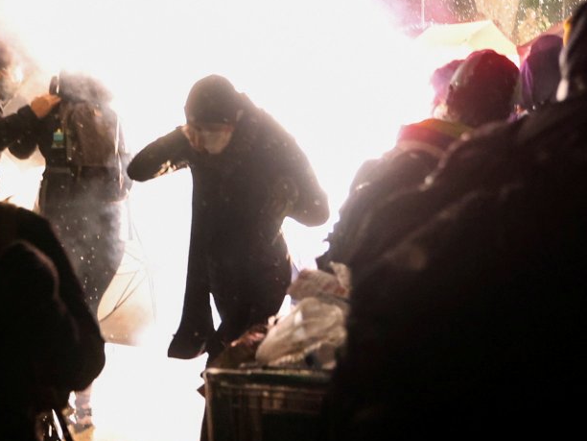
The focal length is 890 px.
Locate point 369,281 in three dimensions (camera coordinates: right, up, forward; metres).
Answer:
(0.14, -0.11, 1.70)

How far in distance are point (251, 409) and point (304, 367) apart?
22 centimetres

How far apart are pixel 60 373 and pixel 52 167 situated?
12.2 ft

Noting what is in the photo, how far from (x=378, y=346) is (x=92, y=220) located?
14.5 ft

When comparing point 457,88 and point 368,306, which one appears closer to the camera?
point 368,306

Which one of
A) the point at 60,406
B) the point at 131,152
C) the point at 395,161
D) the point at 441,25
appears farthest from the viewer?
the point at 441,25

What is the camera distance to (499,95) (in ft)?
11.2

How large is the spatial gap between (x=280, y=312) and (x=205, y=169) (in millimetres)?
891

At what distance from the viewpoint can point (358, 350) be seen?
1.69 meters

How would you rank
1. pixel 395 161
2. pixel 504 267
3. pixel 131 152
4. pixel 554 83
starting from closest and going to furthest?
pixel 504 267
pixel 395 161
pixel 554 83
pixel 131 152

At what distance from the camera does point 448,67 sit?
4.51 meters

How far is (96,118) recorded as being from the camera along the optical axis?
5768mm

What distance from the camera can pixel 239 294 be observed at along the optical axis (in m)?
4.60

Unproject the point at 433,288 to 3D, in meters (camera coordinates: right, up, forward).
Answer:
(0.25, -0.12, 1.61)

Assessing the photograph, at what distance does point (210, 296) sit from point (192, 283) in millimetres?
292

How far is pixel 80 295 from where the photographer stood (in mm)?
2594

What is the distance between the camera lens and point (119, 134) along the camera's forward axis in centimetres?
594

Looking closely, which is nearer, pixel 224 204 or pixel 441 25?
pixel 224 204

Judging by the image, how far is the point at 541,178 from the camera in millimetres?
1607

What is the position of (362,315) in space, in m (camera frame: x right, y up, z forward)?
(0.13, -0.18, 1.70)

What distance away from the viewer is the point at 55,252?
8.36ft

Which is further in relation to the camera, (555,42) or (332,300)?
(555,42)

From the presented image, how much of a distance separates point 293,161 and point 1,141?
213cm
